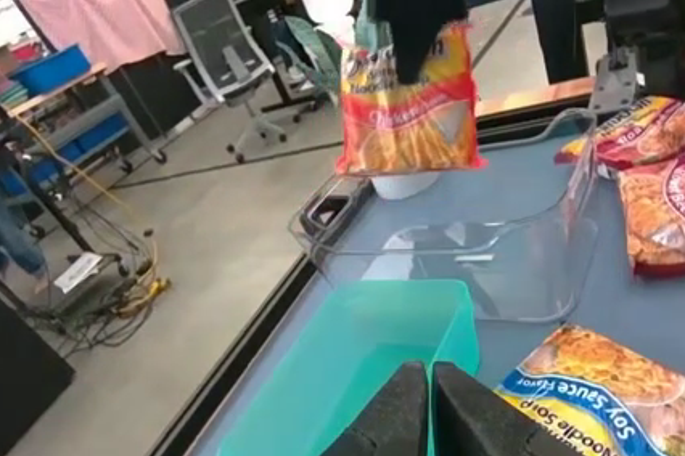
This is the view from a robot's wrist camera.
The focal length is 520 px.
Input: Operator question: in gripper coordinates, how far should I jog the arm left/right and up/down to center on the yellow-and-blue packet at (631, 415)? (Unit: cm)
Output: Move the gripper 13.0 cm right and 10.9 cm down.
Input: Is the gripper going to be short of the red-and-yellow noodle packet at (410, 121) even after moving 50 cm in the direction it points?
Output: No
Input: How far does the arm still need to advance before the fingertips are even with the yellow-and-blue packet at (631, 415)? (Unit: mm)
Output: That'd be 154 mm.
